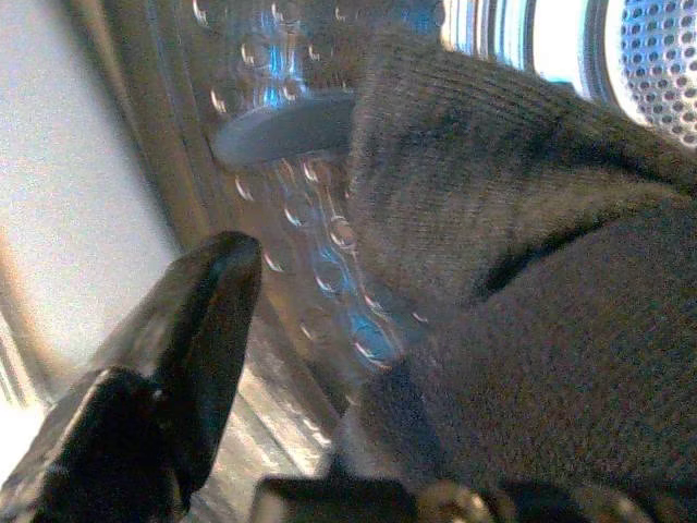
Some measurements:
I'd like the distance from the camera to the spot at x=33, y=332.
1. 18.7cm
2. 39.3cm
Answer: 1.
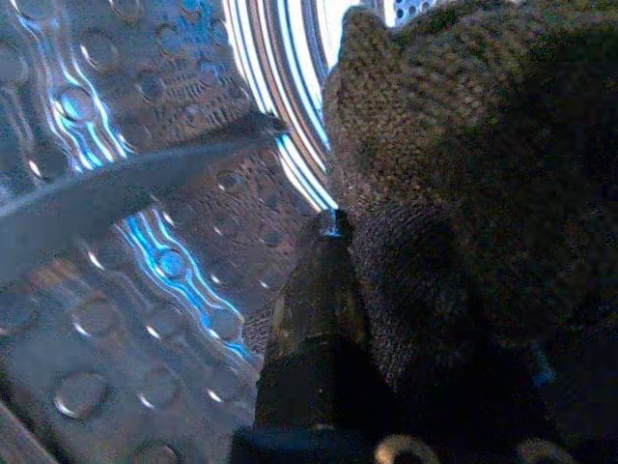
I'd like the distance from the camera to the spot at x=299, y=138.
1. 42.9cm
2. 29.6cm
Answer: 1.
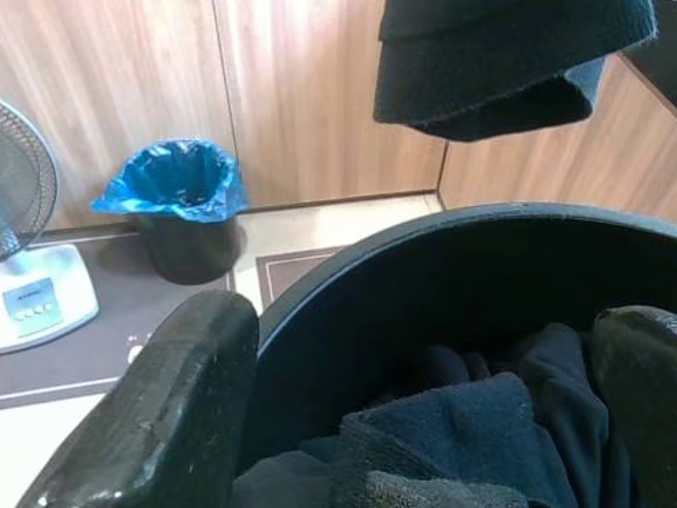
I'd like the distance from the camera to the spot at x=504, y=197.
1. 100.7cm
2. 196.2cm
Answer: 1.
